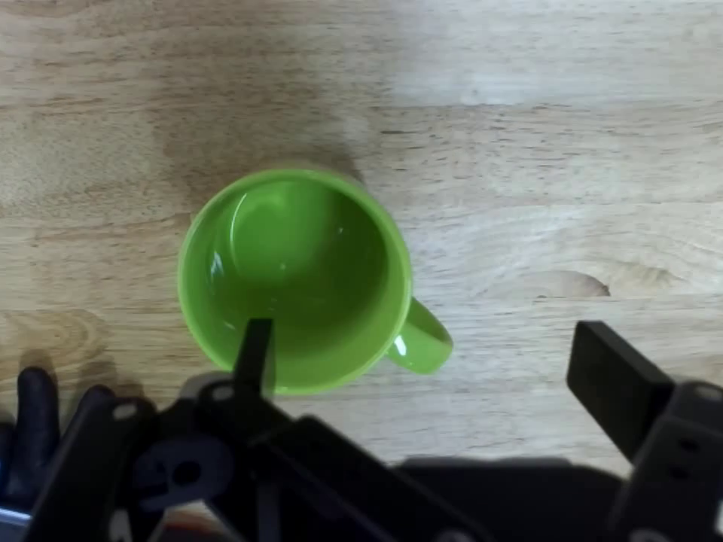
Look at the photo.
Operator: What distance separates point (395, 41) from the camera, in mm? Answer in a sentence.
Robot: That's 269 mm.
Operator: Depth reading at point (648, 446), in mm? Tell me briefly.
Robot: Estimated at 95 mm.
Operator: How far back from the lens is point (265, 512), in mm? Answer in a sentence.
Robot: It's 97 mm away.
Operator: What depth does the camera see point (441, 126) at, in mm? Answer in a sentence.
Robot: It's about 282 mm away.
